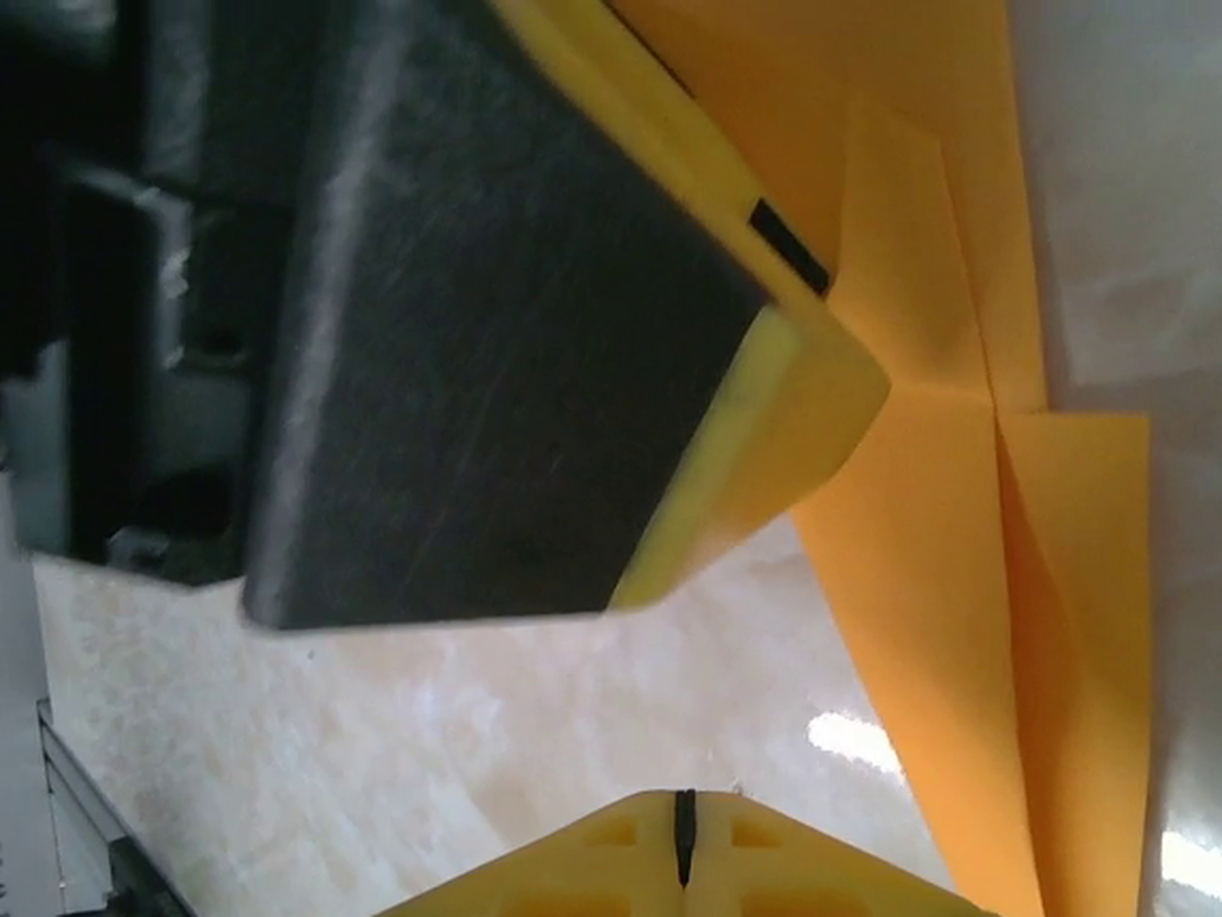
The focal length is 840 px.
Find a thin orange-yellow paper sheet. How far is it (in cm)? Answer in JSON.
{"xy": [977, 538], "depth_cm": 11.4}
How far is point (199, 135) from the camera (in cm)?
5.7
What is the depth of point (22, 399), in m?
0.069
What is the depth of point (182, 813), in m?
0.402
